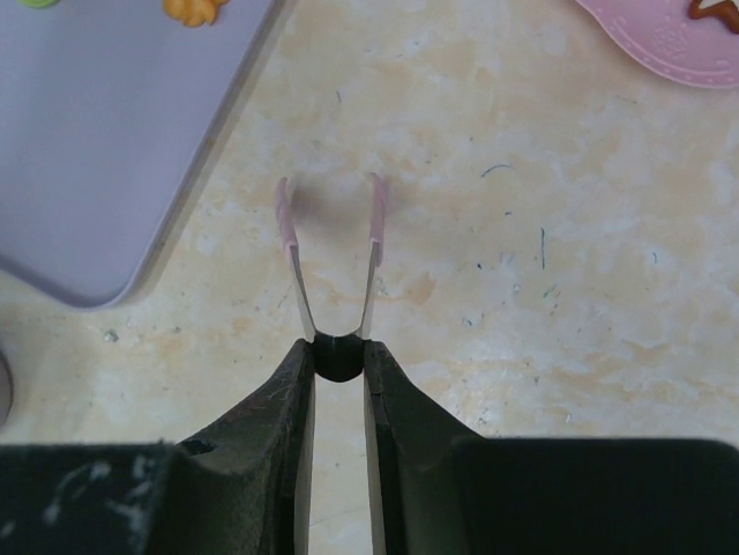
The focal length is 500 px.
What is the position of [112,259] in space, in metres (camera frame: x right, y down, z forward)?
(-0.162, -0.011, 0.309)

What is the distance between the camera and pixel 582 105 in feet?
0.978

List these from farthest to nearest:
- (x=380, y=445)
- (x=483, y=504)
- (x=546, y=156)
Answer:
(x=546, y=156), (x=380, y=445), (x=483, y=504)

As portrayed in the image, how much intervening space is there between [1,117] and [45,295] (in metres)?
0.118

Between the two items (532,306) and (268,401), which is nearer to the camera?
(268,401)

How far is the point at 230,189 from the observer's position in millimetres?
306

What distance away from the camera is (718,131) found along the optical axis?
0.971 feet

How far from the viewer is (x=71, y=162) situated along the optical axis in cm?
30.8

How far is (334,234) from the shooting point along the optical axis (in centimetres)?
30.5

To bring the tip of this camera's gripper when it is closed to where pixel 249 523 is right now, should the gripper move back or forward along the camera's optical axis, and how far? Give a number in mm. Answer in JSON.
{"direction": "back", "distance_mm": 96}

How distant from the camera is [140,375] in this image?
311mm

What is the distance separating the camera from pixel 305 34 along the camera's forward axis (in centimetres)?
30.2

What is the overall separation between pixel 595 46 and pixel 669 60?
0.041 meters

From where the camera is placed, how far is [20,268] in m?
0.311

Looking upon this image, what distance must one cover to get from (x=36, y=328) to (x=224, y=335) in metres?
0.124

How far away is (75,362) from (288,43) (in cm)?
24.1

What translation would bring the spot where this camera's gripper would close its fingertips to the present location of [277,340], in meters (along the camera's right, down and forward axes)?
(-0.050, 0.017, 0.159)

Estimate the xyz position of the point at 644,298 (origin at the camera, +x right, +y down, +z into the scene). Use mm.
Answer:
(164, 13, 300)

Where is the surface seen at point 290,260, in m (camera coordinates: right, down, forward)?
(-0.048, -0.010, 0.304)

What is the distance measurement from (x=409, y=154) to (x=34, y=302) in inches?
10.06

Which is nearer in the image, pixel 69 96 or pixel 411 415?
pixel 411 415

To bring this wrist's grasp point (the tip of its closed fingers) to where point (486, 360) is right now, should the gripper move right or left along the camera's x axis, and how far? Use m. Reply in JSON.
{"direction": "right", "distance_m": 0.078}

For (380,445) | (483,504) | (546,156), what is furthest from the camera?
(546,156)

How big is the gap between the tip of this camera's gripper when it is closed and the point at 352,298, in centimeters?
15.7

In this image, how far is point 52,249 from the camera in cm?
31.0

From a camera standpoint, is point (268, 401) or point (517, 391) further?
point (517, 391)

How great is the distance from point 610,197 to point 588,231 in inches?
0.95
